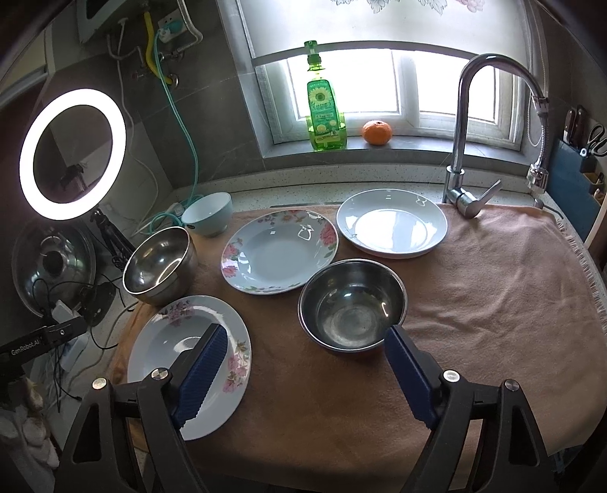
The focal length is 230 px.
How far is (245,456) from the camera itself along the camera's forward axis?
181mm

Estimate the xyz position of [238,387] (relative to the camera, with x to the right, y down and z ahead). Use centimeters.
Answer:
(-7.1, 13.1, 21.8)

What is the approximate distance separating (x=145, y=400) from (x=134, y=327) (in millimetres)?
371

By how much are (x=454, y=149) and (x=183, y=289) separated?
20.34 inches

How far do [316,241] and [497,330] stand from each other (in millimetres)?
292

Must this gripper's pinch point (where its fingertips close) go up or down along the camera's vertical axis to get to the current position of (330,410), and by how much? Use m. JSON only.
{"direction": "down", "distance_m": 0.113}

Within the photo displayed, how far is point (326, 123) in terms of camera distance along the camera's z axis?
1.527 feet

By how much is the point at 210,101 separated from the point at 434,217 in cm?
57.2

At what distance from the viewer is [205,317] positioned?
0.957 ft

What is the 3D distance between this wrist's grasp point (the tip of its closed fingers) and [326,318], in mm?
135

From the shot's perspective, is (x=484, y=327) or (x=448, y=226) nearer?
(x=484, y=327)

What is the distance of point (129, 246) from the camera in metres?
0.493

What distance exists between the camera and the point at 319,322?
255 millimetres

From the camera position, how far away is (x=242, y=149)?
553mm

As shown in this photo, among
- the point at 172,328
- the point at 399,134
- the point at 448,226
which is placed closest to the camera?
the point at 172,328

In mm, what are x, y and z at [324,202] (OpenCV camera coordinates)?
(44, -140, 519)

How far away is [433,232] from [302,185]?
37.1 centimetres

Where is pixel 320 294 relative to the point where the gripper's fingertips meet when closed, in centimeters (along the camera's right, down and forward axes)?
(1.7, -0.2, 13.5)

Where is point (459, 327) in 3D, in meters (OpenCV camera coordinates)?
(0.186, 0.077, 0.232)

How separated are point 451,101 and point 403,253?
59.1 cm

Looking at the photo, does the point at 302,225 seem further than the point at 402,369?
Yes

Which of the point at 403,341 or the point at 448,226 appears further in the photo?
the point at 448,226

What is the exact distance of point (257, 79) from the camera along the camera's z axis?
1.591 feet

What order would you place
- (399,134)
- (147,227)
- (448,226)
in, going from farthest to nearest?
(399,134) > (147,227) > (448,226)

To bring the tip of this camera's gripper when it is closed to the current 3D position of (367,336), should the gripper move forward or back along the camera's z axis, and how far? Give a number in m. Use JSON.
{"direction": "forward", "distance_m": 0.112}

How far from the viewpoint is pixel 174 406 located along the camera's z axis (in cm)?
5.9

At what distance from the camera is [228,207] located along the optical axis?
1.398 feet
